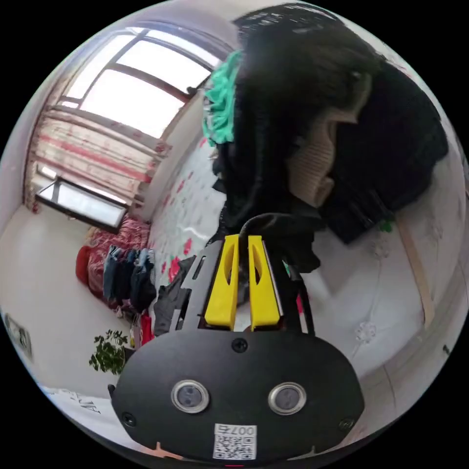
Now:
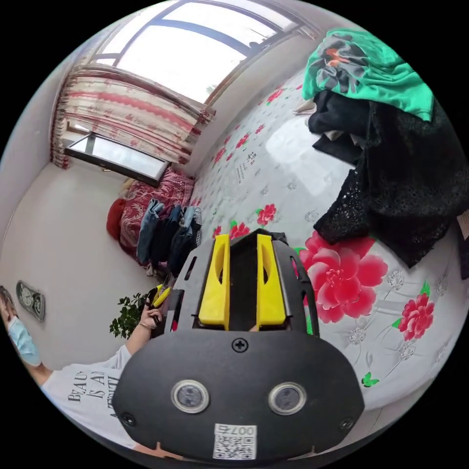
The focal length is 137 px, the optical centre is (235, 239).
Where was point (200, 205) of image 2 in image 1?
[153, 247]
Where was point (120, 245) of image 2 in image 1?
[90, 290]
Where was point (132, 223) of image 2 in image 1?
[98, 268]
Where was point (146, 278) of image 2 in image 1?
[116, 320]
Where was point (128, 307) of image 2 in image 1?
[103, 344]
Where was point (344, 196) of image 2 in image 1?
[221, 222]
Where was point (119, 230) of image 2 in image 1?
[87, 276]
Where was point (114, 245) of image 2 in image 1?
[84, 289]
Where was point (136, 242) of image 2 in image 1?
[102, 284]
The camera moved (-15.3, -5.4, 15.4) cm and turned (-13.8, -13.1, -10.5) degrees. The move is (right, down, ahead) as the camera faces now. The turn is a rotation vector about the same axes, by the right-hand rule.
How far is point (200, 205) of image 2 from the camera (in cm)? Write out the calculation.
In image 1: (153, 247)
Lens distortion: too large to triangulate
Depth by eye ≈ 99.0 cm
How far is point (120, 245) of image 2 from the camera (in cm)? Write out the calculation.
In image 1: (90, 290)
Lens distortion: too large to triangulate
Depth by eye ≈ 114.8 cm
